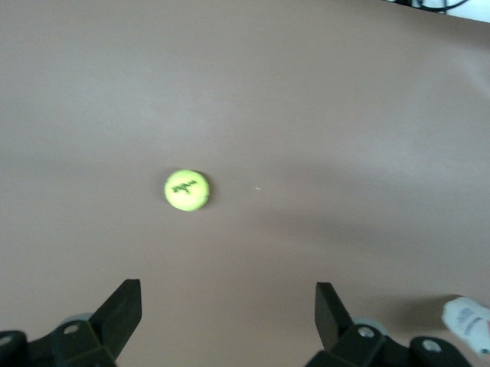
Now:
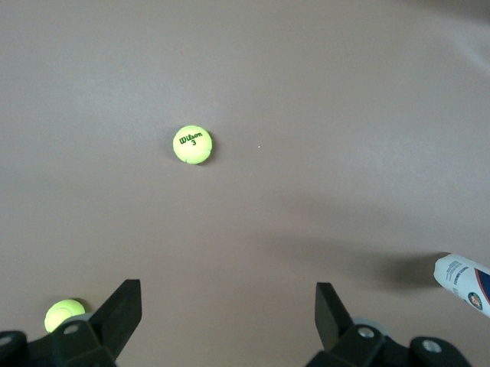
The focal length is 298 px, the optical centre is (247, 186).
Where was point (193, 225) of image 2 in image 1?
[190, 269]
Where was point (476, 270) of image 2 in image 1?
[488, 323]
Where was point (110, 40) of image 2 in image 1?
[97, 77]
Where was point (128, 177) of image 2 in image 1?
[120, 221]
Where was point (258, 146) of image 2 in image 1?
[257, 187]
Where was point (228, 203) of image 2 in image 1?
[226, 247]
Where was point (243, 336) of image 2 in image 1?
out of view
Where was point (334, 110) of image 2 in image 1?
[338, 149]
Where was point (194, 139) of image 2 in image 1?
[187, 188]
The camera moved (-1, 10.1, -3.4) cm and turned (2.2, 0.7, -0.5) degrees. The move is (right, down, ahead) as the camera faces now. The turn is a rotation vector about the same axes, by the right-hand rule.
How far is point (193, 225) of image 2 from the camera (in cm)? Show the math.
Match in image 1: (190, 269)
Lens distortion: small
With the camera's turn undone = (190, 269) rotated by (-2.2, -0.7, 0.5) degrees = (185, 281)
Disparity in y = 281 - 225 = 56 px
Pixels from centre = 281 - 186 = 95 px
Depth = (focal length * move down - pixels from centre * move ahead) / disparity = (298 * 10.1 - 95 * (-3.4)) / 56 = (3009.8 - (-323)) / 56 = 3332.8 / 56 = 59.5 cm
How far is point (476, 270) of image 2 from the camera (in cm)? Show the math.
Match in image 1: (488, 323)
Lens distortion: small
With the camera's turn undone = (488, 323) rotated by (-2.2, -0.7, 0.5) degrees = (485, 338)
Disparity in y = 338 - 270 = 68 px
Pixels from centre = 338 - 186 = 152 px
Depth = (focal length * move down - pixels from centre * move ahead) / disparity = (298 * 10.1 - 152 * (-3.4)) / 68 = (3009.8 - (-516.8)) / 68 = 3526.6 / 68 = 51.9 cm
